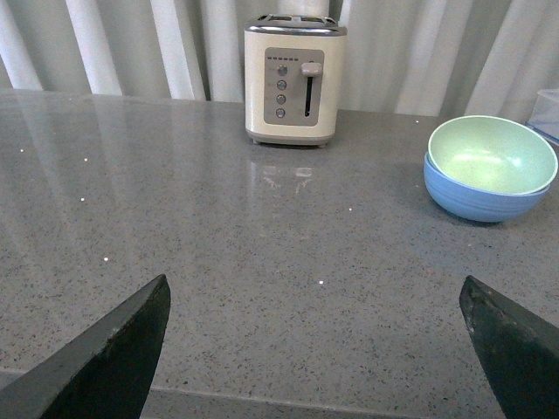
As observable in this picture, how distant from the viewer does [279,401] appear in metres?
0.214

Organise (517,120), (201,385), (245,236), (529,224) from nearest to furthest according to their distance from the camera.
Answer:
(201,385) → (245,236) → (529,224) → (517,120)

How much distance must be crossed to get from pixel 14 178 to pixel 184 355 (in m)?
0.389

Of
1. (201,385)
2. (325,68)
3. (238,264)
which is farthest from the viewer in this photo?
(325,68)

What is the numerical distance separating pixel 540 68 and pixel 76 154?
0.913 meters

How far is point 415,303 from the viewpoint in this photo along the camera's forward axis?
0.296 metres

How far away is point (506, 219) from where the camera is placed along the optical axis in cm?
38.8

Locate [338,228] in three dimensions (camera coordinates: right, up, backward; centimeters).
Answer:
(6.6, -1.5, -39.1)

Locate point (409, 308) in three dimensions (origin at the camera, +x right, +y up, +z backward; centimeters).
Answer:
(10.9, -7.9, -29.0)

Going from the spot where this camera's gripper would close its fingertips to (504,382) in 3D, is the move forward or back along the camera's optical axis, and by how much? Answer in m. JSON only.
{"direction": "back", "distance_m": 0.018}

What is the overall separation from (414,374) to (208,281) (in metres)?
0.177

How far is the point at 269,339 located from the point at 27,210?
325 millimetres

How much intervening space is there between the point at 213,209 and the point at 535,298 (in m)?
0.335

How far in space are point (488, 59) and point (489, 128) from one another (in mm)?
396

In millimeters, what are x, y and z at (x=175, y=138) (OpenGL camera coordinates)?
(-179, 132, -604)

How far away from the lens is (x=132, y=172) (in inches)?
19.29

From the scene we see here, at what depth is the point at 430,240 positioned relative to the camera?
37.9 cm

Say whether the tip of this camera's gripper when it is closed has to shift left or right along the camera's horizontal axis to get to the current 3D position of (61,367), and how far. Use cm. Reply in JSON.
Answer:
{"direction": "left", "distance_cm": 5.0}

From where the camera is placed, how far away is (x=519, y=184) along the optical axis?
0.411 metres

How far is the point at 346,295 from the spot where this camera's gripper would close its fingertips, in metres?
0.210

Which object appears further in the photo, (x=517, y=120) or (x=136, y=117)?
(x=517, y=120)

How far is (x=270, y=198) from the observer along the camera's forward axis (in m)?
0.441

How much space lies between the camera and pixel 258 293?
29.7cm

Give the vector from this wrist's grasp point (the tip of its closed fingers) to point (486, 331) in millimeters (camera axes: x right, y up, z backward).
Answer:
(44, -8, 13)

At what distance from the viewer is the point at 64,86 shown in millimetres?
824

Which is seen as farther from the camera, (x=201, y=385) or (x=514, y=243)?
(x=514, y=243)
